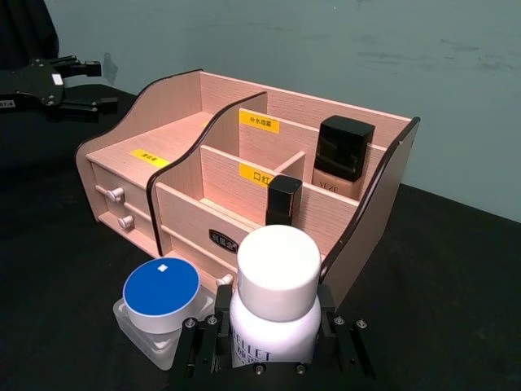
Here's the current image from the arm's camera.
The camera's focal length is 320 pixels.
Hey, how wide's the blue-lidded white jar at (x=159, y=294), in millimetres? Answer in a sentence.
Width-wise, the blue-lidded white jar at (x=159, y=294) comes in at 51 millimeters.
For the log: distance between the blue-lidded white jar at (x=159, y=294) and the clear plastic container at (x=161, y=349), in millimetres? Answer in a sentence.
The real-world distance between the blue-lidded white jar at (x=159, y=294) and the clear plastic container at (x=161, y=349) is approximately 36 millimeters.
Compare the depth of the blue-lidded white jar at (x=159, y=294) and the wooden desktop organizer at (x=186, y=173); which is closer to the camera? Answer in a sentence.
Of the blue-lidded white jar at (x=159, y=294) and the wooden desktop organizer at (x=186, y=173), nearest the camera position is the blue-lidded white jar.
